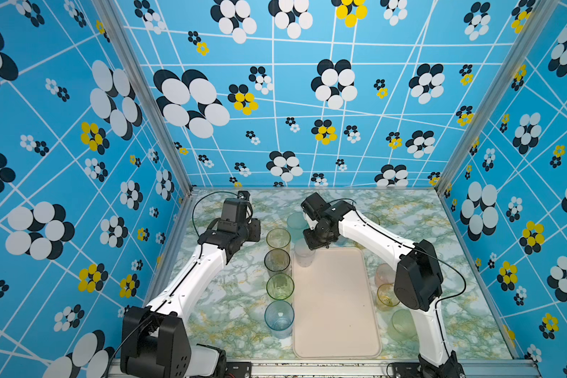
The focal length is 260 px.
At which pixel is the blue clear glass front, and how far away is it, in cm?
(279, 318), 85.5 cm
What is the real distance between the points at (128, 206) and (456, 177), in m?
1.279
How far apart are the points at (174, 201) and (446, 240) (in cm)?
115.2
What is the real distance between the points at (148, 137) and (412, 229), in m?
1.077
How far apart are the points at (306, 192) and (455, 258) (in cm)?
65.3
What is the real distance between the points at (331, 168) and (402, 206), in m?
0.356
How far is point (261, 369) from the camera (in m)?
0.772
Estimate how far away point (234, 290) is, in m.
0.921
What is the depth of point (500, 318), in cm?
89.6
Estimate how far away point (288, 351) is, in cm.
79.8
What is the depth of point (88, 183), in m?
0.701
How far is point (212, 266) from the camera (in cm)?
54.5
